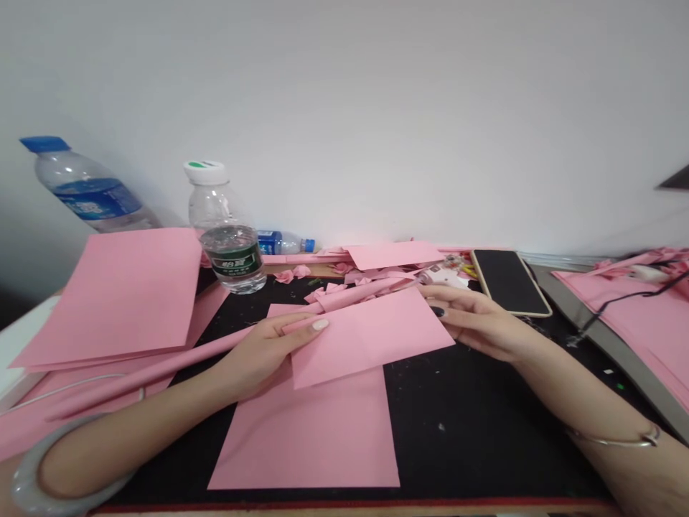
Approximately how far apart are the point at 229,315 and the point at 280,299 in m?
0.071

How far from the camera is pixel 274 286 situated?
1.161ft

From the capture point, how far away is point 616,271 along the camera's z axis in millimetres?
397

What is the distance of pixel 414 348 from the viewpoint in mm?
200

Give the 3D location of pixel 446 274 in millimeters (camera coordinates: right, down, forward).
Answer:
(163, 35, 363)

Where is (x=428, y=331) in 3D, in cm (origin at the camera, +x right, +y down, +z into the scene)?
(7.7, 8.9, 20.6)

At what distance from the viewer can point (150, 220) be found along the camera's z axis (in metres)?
0.343

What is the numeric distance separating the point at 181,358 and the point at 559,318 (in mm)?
494

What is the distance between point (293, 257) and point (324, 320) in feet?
0.610

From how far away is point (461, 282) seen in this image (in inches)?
14.13

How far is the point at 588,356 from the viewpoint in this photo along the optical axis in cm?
28.8

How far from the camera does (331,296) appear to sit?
12.15 inches

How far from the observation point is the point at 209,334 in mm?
283

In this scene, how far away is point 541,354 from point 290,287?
1.006ft

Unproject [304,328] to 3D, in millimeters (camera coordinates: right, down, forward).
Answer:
(-40, 94, 226)

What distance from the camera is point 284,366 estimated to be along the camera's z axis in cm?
23.4

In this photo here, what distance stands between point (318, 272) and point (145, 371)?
0.258 metres
